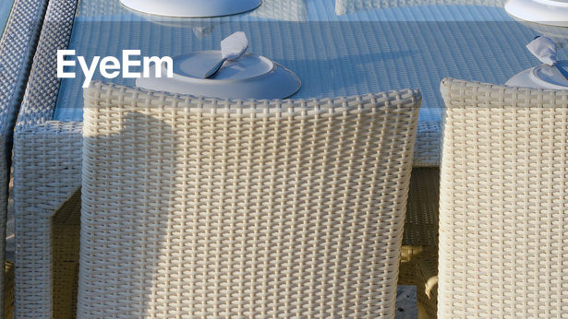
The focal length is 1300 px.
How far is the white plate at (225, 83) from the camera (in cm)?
185.4
